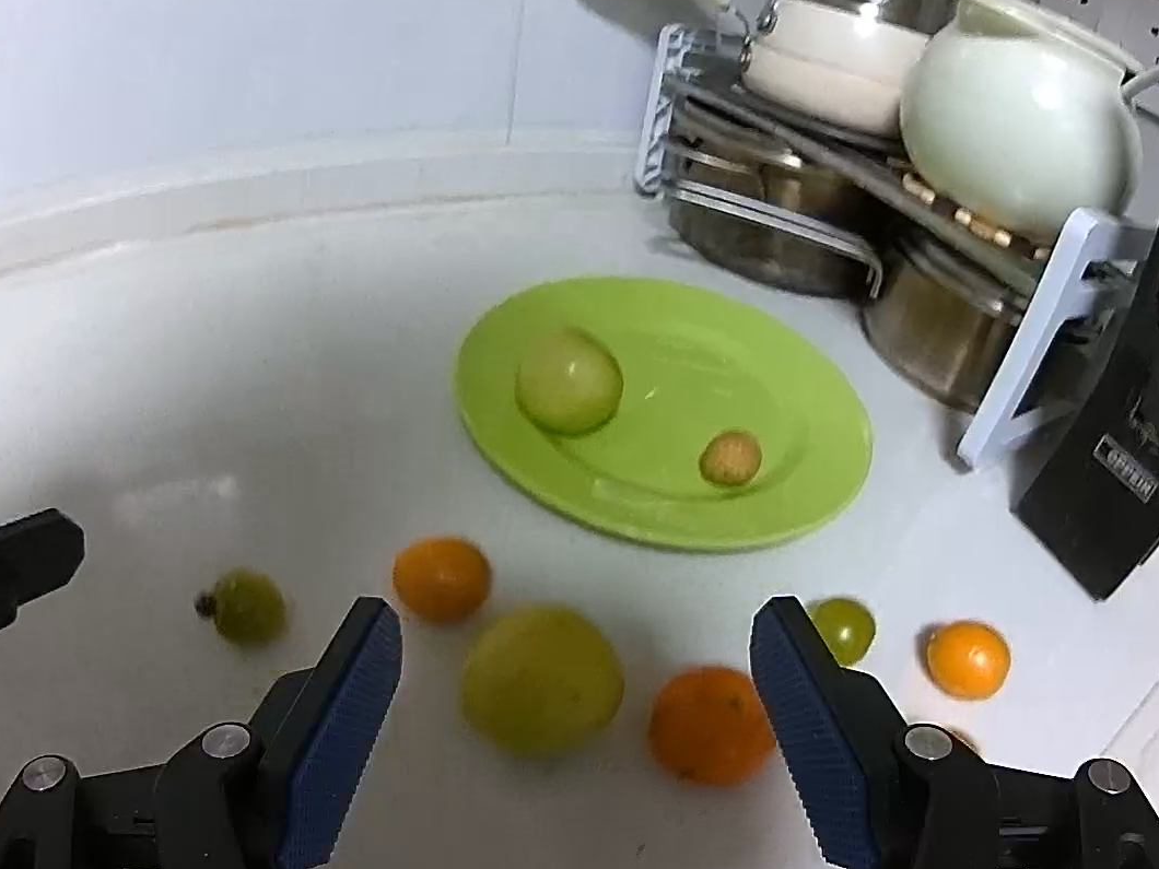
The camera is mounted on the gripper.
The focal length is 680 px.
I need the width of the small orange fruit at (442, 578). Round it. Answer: About 4 cm across.
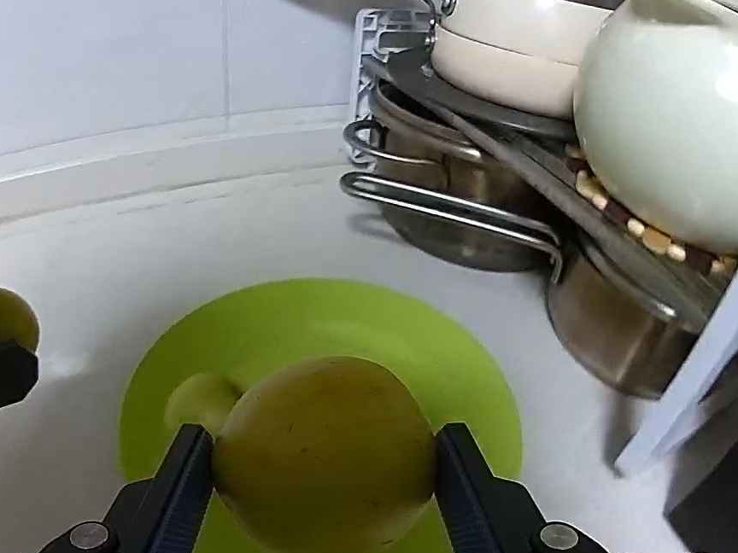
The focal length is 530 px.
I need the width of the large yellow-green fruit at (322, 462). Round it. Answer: About 5 cm across.
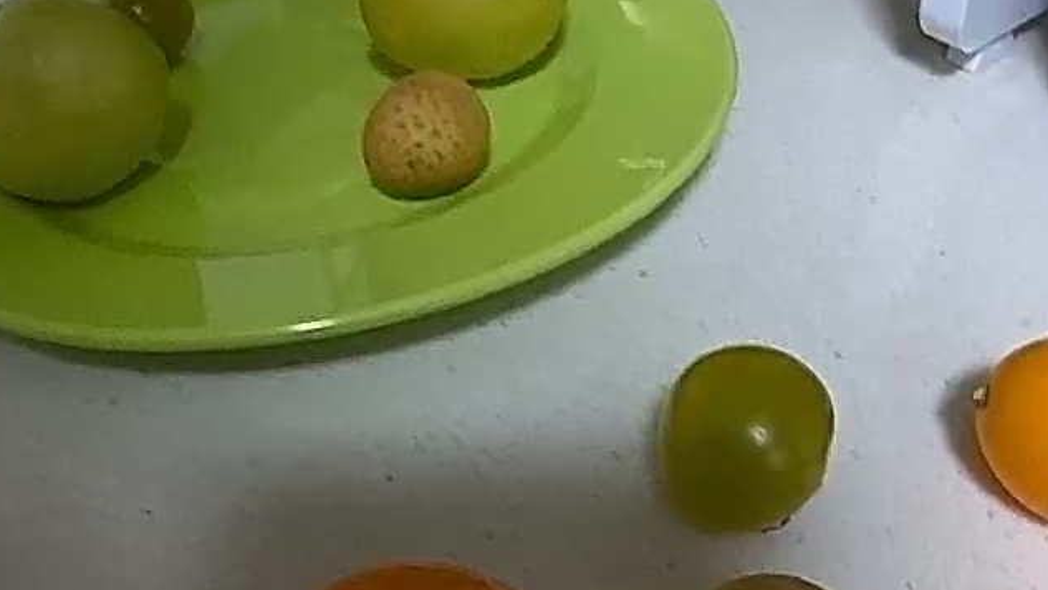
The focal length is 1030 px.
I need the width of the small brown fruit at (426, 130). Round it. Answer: About 3 cm across.
